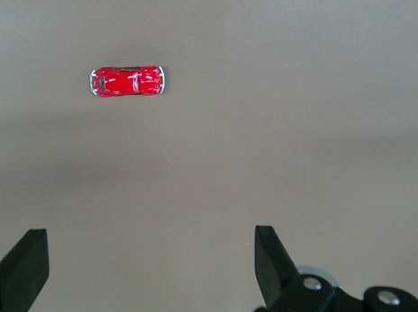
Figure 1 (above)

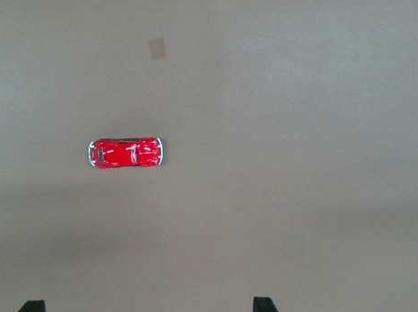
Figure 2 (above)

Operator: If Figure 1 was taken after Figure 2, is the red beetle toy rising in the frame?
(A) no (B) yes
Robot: B
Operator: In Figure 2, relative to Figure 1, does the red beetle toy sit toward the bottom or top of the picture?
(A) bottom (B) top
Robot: A
